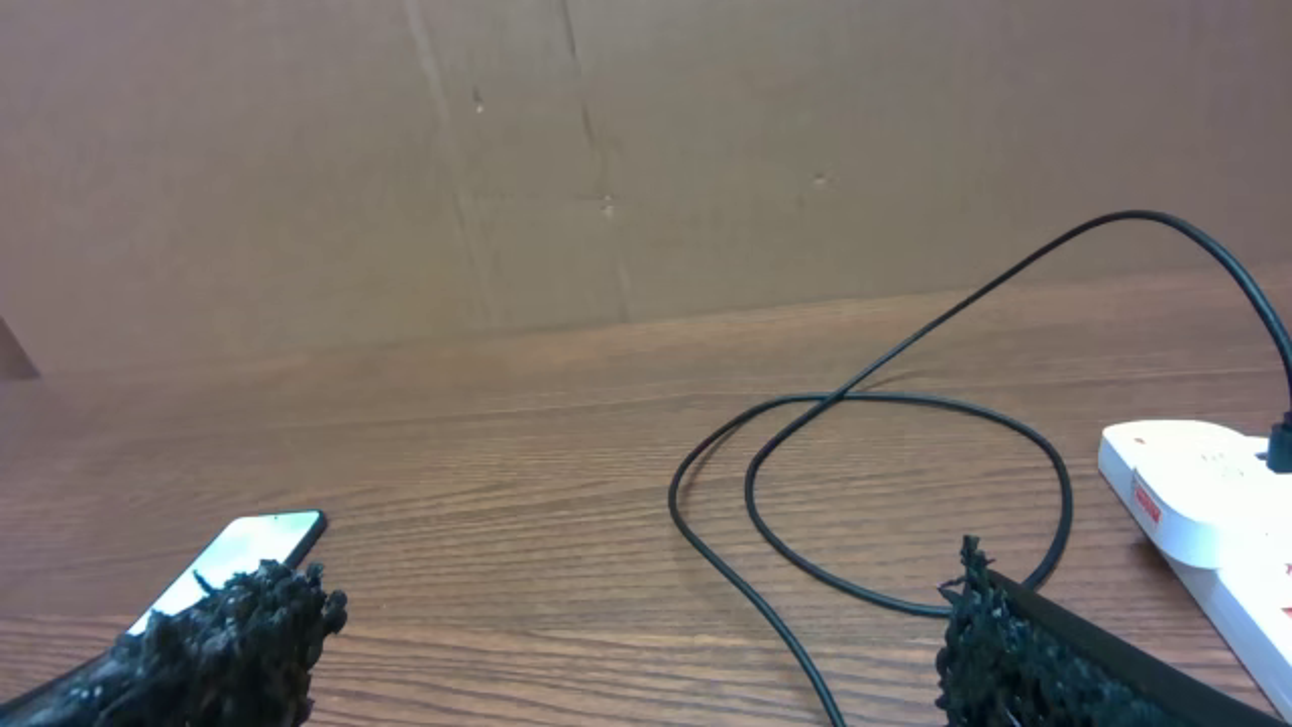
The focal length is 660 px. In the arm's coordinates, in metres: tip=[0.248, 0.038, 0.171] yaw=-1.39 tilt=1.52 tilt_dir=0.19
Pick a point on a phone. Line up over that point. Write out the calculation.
Phone: at (257, 538)
Where the gripper would land: below the picture
Gap right in the picture ≈ -0.292 m
Gap up in the picture ≈ 0.259 m
Picture right, in the arm's axes = (cos(yaw), sin(yaw)) = (cos(-1.39), sin(-1.39)) = (0.180, -0.984)
Picture up, in the arm's axes = (-sin(yaw), cos(yaw)) = (0.984, 0.180)
Move = gap right · picture right + gap up · picture up = -0.292 · (0.180, -0.984) + 0.259 · (0.984, 0.180) = (0.202, 0.334) m
Target = tip + move = (0.248, 0.038) + (0.202, 0.334) = (0.450, 0.372) m
Distance to move = √(0.202² + 0.334²) = 0.390 m
Lined up before the move (within 0.02 m)? 0.390 ≥ 0.02, so no
